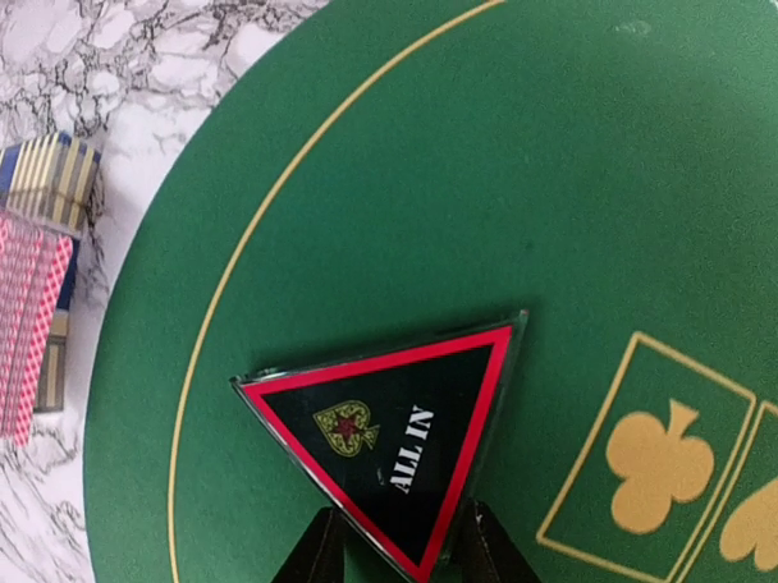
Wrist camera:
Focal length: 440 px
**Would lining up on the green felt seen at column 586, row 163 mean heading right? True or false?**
true

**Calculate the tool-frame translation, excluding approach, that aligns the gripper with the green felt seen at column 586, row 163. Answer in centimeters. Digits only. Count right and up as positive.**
[4.7, 7.5]

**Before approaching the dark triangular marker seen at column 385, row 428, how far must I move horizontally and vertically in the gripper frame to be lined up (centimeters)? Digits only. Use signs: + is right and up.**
[-0.4, 2.4]

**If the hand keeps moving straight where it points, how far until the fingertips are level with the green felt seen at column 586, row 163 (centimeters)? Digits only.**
4.6

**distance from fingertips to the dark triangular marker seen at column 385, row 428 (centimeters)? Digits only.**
2.6

